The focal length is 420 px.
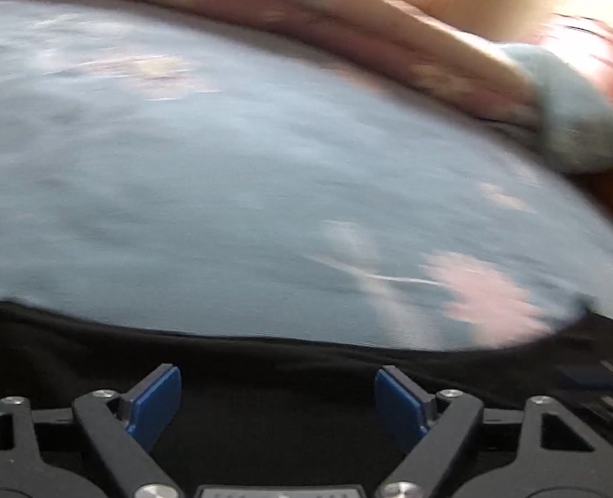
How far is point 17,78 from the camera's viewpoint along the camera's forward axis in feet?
1.146

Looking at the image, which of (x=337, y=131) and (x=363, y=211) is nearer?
(x=363, y=211)

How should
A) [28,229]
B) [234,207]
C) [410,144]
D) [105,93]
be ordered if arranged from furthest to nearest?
1. [410,144]
2. [105,93]
3. [234,207]
4. [28,229]

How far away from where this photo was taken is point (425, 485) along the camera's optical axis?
61mm

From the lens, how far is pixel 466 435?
3.05 inches

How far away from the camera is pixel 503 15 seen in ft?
6.489

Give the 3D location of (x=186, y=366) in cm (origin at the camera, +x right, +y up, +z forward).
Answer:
(-5.7, -5.6, 18.9)

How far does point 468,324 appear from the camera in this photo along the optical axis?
32.4 centimetres

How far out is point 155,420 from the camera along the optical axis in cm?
10.6

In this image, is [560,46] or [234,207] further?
[560,46]

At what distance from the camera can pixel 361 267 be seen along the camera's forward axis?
0.320 meters

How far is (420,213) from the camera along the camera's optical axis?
44.5 centimetres

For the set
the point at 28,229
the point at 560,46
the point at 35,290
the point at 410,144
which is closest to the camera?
the point at 35,290

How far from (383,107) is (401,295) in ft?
1.666

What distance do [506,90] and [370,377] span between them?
1.145 metres

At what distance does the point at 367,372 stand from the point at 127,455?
179 mm

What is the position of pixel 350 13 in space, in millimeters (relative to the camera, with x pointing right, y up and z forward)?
(115, 575, 904)

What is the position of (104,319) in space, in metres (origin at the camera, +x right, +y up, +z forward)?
(-0.105, -0.036, 0.197)

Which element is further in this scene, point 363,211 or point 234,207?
point 363,211

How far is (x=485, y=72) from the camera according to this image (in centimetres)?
103.6

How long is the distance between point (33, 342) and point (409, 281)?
273 millimetres

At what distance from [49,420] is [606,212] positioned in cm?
135.5

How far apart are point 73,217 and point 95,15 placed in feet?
1.925
